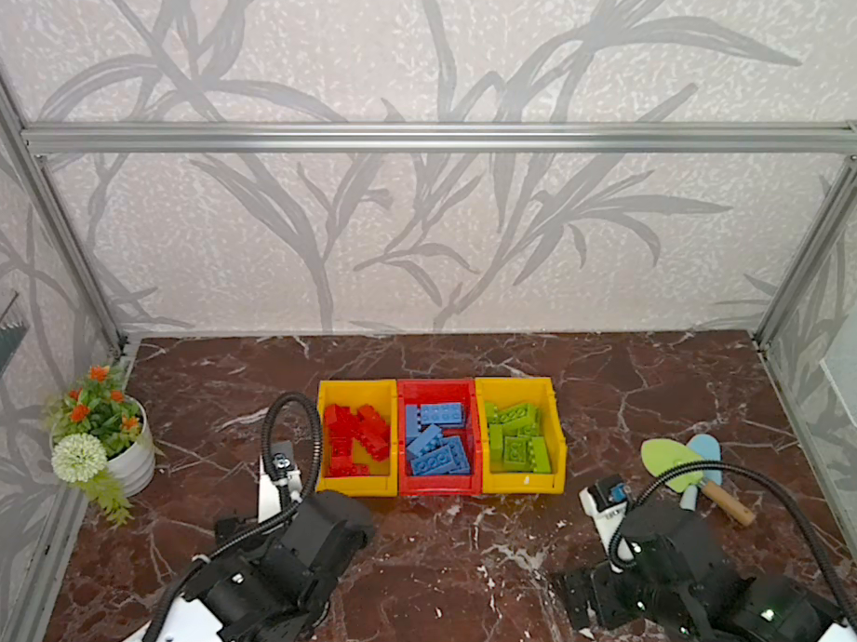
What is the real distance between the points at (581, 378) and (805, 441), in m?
0.38
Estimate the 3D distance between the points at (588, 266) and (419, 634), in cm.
66.4
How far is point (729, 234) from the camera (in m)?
1.12
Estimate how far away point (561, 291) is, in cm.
120.4
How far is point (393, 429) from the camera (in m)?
1.00
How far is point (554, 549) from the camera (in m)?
0.97
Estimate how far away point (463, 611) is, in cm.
91.1
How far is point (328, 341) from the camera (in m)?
1.23
